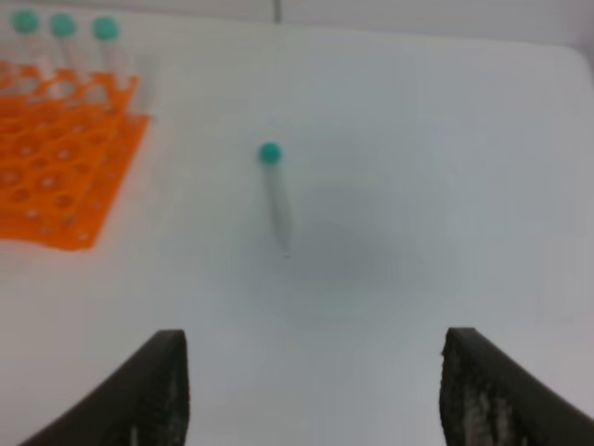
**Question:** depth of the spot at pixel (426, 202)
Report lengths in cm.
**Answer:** I'd say 52.1cm.

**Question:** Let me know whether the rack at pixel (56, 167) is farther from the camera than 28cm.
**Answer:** yes

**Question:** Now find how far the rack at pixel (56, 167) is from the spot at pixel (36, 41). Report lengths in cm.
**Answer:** Looks like 13.6cm.

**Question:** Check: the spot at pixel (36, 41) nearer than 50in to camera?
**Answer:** yes

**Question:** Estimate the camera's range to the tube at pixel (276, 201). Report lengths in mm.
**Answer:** 515mm, roughly.

